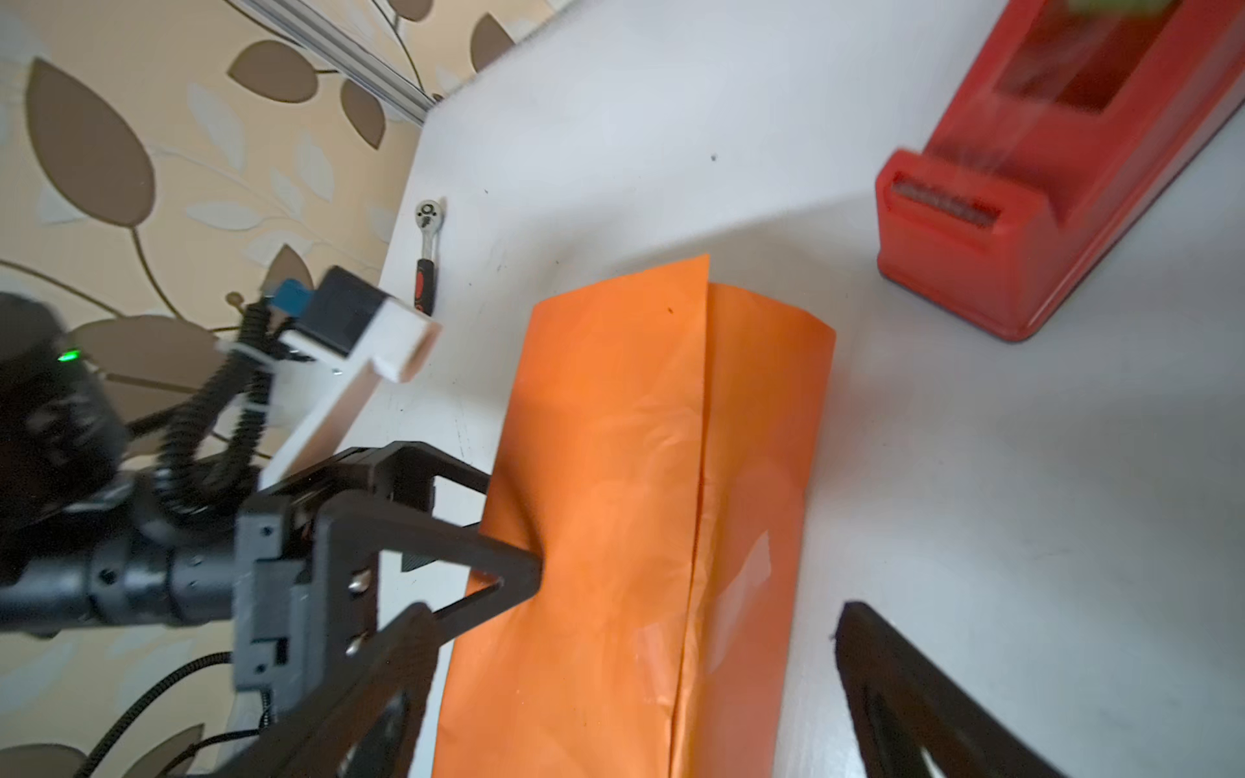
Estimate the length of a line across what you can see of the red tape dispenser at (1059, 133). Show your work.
True size ~ 6.8 cm
Edge pixels: (976, 59), (1144, 209)
Size in the image = sqrt((1144 - 976)**2 + (209 - 59)**2) = 225 px
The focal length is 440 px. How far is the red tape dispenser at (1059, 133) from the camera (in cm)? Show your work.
Distance = focal length * true size / size in the image = 440 * 6.8 / 225 = 13.3 cm
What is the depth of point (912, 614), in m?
0.162
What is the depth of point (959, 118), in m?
0.144
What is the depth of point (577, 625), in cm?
16.2
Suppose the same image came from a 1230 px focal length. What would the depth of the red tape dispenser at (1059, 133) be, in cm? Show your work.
Distance = focal length * true size / size in the image = 1230 * 6.8 / 225 = 37.2 cm
